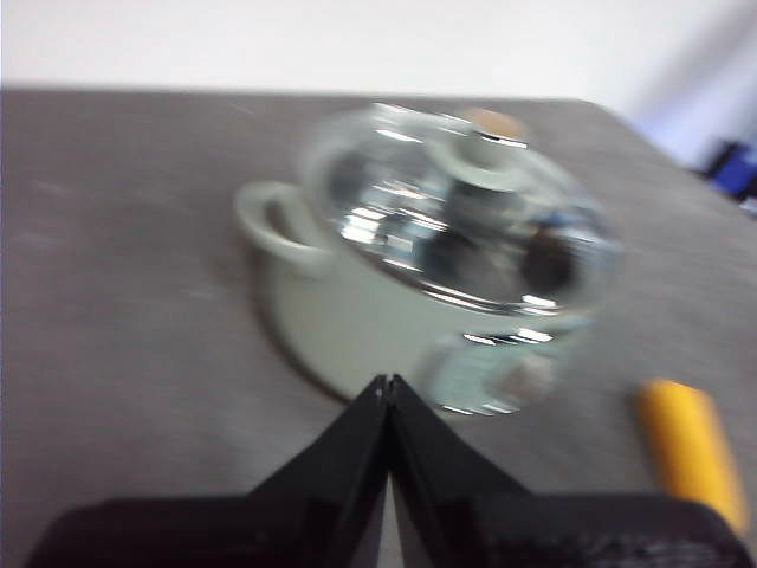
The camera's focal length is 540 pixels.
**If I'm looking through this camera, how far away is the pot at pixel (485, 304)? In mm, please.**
Maybe 305 mm.

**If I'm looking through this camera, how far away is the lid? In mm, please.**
Maybe 417 mm.

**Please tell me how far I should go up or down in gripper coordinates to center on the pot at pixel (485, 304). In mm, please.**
The gripper should go 46 mm down.

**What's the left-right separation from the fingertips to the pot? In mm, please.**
Close to 56 mm right.

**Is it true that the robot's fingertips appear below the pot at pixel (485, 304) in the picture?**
Yes.

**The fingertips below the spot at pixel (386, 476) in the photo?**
No.

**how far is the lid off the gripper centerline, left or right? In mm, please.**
Maybe 98 mm right.

